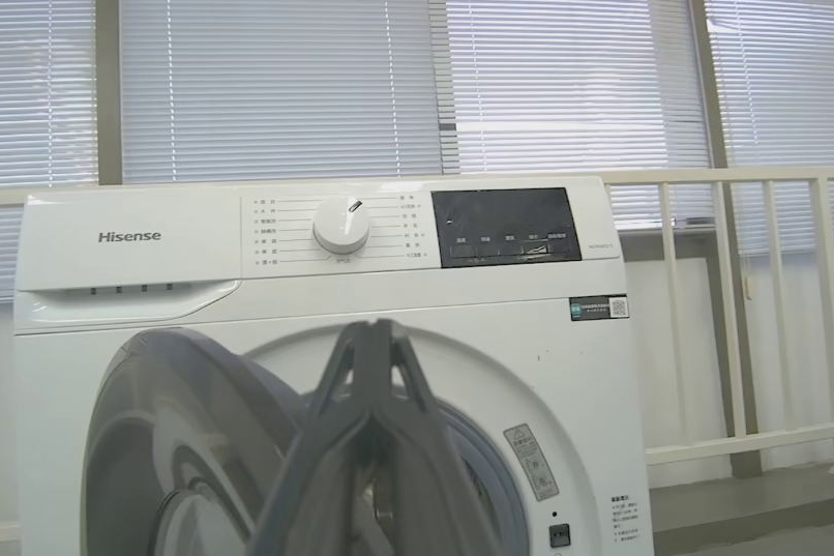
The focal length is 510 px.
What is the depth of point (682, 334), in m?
1.405
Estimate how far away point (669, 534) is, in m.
1.227
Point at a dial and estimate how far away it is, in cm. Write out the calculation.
Location: (343, 226)
Endpoints: (341, 197), (341, 255)
Apparent span = 255 - 197 = 58 px
True span ~ 5.5 cm
Depth = focal length * true span / apparent span = 510 * 5.5 / 58 = 48.4 cm
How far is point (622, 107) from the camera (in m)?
1.530
